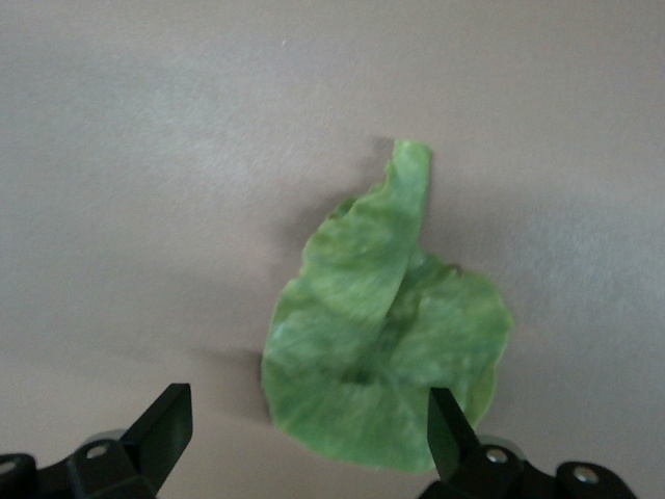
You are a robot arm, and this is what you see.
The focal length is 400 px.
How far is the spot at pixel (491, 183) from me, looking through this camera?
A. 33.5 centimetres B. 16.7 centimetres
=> B
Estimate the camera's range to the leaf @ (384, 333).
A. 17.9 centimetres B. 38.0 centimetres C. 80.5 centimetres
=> A
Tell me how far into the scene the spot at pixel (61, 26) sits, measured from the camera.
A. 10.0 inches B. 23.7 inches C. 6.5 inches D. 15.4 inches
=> C
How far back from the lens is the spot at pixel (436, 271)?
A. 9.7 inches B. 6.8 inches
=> B
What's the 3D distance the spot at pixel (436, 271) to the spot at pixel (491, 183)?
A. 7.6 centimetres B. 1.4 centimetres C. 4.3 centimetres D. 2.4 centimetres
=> C
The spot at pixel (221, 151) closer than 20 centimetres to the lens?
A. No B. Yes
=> B
